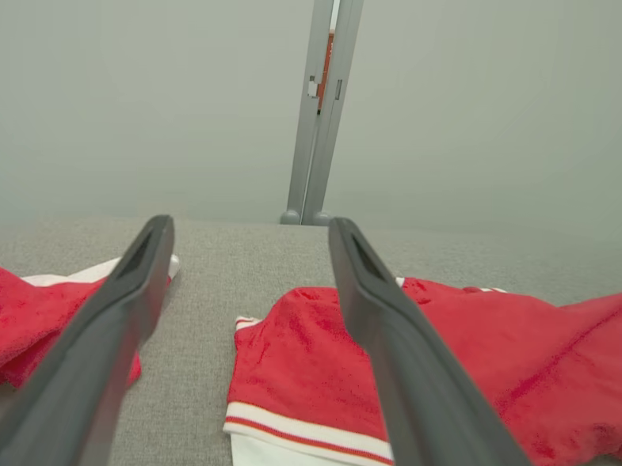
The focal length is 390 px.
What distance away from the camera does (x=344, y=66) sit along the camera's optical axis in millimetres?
661

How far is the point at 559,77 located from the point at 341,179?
0.416 metres

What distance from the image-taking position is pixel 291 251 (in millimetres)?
408

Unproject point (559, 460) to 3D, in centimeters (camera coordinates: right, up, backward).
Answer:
(13.2, -12.2, -23.5)

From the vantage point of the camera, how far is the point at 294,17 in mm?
605

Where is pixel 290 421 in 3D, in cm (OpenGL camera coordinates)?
(-1.2, -10.9, -23.1)

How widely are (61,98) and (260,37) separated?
0.359 m

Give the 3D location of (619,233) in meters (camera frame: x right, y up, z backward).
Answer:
(0.662, 0.002, -0.949)

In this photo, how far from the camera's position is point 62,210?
688 mm

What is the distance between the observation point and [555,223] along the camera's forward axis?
2.976 ft

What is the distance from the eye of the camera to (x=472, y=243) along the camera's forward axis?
500 mm

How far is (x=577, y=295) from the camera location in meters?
0.420

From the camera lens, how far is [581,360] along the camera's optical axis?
1.002 feet

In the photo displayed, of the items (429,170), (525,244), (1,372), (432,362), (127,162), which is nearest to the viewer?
(432,362)

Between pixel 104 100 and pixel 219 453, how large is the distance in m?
0.608

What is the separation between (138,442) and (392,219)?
0.693m

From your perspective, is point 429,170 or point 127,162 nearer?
point 127,162

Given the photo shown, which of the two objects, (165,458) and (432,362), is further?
(165,458)

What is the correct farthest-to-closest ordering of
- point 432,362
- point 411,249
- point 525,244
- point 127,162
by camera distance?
point 127,162, point 525,244, point 411,249, point 432,362

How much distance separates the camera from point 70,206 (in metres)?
0.686

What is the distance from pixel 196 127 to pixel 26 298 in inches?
20.17

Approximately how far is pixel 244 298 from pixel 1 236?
27.8 cm

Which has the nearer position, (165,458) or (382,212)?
(165,458)
